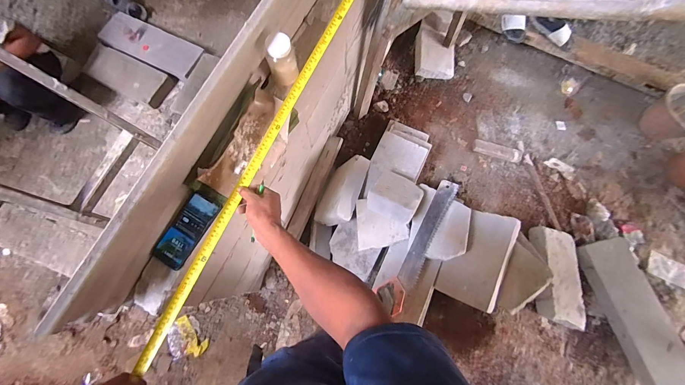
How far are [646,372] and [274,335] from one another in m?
1.534

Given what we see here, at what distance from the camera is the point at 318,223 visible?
128.7cm

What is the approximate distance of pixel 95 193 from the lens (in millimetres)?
1078

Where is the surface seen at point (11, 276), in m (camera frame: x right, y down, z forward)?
(-1.503, 0.384, 1.366)

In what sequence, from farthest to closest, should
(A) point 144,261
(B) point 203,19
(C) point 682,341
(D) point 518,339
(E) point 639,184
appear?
(B) point 203,19
(E) point 639,184
(C) point 682,341
(D) point 518,339
(A) point 144,261

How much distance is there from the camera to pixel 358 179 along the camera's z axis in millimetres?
1176

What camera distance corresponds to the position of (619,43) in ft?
5.412

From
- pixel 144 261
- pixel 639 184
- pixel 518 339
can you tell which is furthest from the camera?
pixel 639 184

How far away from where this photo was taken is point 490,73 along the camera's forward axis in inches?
64.71

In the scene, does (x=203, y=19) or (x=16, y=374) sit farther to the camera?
(x=203, y=19)

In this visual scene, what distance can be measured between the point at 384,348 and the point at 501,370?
3.861 feet

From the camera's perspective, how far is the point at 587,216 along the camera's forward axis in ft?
4.755

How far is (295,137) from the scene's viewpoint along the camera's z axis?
91.5 centimetres

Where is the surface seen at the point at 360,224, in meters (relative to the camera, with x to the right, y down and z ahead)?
(0.066, 0.119, 1.128)

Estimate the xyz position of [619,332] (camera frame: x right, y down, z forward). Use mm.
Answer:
(1175, 593, 1272)

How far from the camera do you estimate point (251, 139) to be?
0.710 m

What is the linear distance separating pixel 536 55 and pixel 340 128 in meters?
1.175

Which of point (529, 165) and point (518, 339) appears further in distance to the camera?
point (529, 165)

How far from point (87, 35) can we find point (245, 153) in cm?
172.8

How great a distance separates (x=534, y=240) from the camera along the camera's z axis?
4.226 ft

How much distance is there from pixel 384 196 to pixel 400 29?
57.3cm

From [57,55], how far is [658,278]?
3.160 meters

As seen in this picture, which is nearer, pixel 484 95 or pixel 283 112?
pixel 283 112
